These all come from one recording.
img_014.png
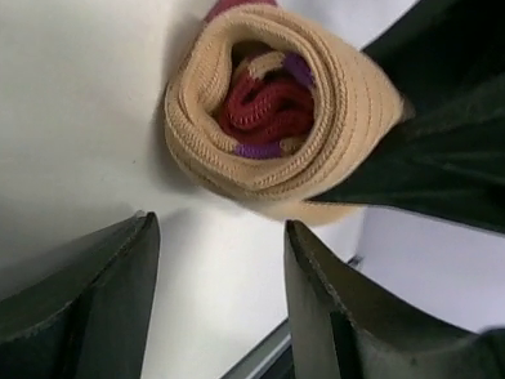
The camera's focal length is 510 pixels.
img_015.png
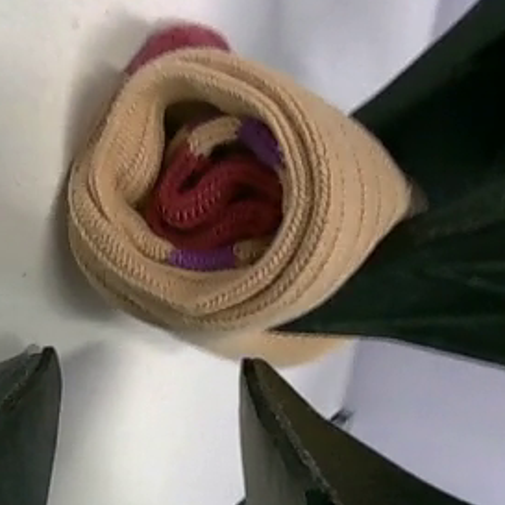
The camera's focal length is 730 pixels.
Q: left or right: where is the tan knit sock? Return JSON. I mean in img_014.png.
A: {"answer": "right"}
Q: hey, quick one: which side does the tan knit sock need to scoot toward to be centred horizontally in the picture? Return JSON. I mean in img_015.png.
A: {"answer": "left"}
